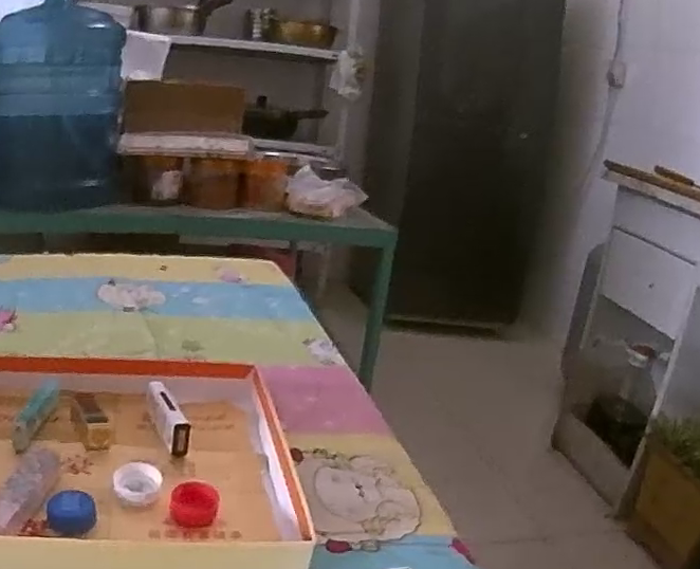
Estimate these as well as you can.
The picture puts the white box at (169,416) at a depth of 43.4 cm.
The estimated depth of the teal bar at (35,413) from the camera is 40.8 cm.
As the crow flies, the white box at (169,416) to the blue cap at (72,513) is 11.4 cm.
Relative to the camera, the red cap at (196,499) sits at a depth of 38.2 cm.
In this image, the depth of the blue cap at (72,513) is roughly 33.1 cm.
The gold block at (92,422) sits 41.1 cm from the camera.
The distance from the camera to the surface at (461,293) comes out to 242.6 cm.
